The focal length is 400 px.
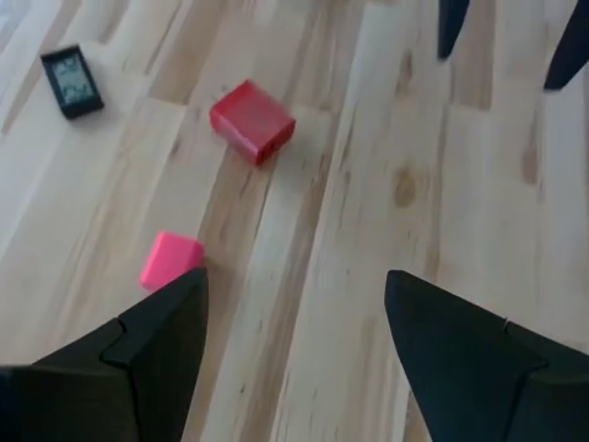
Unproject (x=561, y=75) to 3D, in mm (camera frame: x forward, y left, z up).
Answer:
(198, -125, 68)

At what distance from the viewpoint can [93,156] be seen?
31.6 centimetres

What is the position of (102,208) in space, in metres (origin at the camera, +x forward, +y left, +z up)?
(0.302, 0.152, 0.010)

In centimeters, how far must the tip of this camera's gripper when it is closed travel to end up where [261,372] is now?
18.9

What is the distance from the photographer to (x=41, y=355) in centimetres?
25.9

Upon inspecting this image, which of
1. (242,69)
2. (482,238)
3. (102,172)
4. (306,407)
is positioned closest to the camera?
(306,407)

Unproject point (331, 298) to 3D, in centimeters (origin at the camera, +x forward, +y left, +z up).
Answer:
(30.2, -2.7, -5.8)

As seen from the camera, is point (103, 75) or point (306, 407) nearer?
point (306, 407)

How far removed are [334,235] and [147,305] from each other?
24.8cm

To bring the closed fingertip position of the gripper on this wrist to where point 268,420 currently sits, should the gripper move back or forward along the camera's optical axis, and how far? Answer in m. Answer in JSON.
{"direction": "forward", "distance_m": 0.157}

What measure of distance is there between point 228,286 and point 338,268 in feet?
0.279

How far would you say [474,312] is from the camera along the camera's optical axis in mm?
81

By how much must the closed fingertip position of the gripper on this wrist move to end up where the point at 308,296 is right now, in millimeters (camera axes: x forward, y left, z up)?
(190, -9, -37)

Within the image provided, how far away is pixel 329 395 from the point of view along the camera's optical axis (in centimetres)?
27.7

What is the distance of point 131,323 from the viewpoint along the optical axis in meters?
0.071

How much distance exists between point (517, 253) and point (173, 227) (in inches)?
10.88

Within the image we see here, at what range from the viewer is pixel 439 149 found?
36.2 centimetres

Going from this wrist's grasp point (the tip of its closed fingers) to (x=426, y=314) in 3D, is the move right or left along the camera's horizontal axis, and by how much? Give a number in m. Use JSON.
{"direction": "right", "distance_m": 0.027}

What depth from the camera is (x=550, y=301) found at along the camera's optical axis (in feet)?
1.065

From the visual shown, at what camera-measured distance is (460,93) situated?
387mm

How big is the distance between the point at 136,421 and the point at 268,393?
23.1 cm

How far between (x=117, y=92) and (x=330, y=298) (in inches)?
10.01

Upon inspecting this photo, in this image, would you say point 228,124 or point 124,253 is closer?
point 124,253

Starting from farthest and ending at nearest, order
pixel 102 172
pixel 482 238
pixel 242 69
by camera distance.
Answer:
pixel 242 69
pixel 482 238
pixel 102 172

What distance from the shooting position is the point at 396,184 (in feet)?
1.128

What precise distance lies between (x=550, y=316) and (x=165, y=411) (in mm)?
334

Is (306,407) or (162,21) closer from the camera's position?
(306,407)
